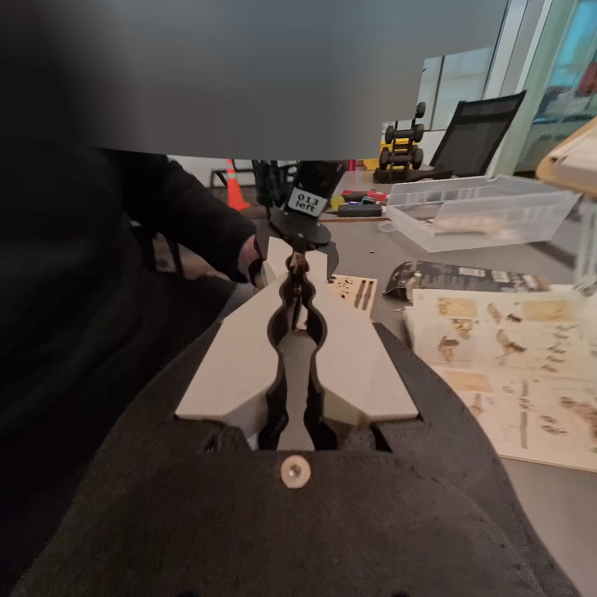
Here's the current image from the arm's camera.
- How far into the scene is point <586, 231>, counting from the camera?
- 30.2 cm.
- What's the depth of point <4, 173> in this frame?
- 15.4 cm.
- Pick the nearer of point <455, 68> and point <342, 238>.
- Point <342, 238>.
